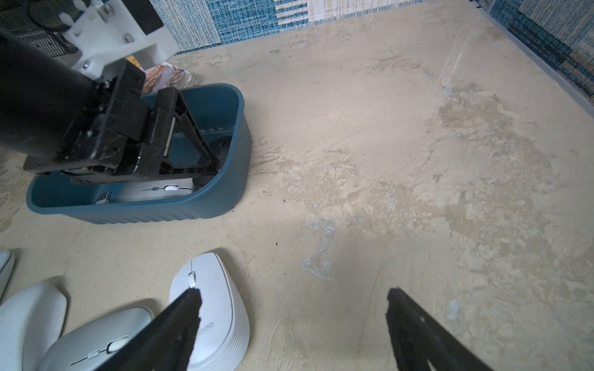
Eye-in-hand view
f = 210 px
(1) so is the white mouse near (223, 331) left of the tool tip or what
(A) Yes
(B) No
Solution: (A)
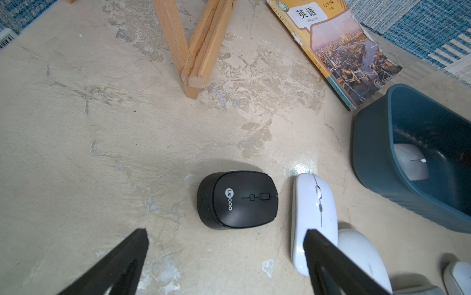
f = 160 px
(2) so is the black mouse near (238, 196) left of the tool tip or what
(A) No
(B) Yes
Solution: (A)
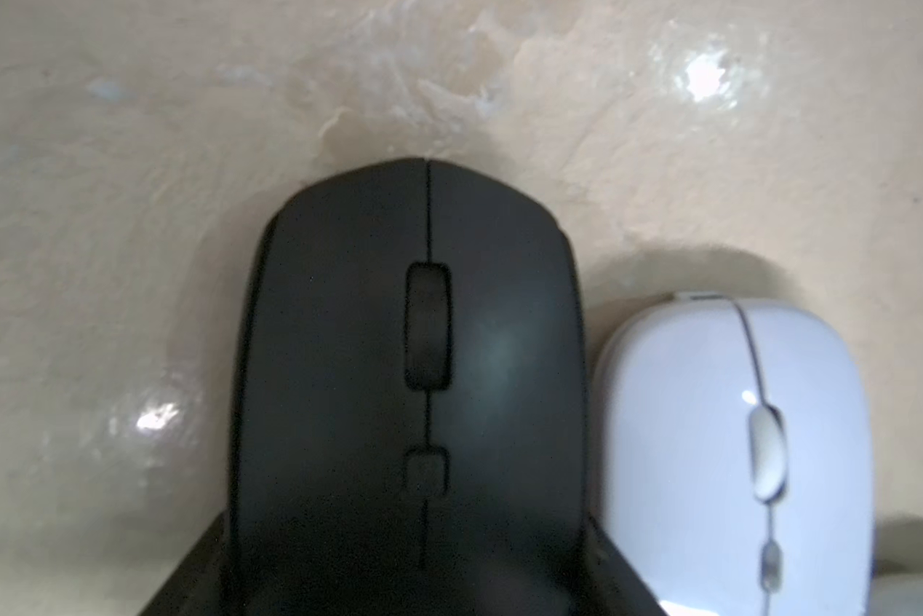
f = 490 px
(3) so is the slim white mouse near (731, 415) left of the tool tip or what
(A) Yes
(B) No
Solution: (B)
